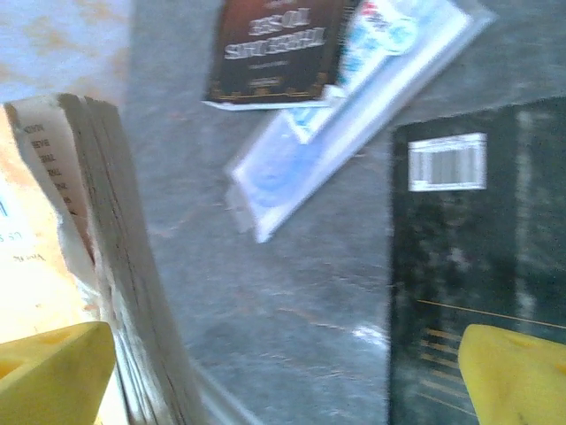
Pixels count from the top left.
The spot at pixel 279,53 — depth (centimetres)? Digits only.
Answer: 28.2
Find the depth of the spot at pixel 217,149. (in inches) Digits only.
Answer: 14.3
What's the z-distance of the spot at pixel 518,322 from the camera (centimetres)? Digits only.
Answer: 16.4
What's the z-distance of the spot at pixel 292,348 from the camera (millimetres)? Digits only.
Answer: 284
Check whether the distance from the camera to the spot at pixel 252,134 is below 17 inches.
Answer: yes
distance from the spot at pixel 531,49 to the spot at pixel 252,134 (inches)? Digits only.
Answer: 8.5
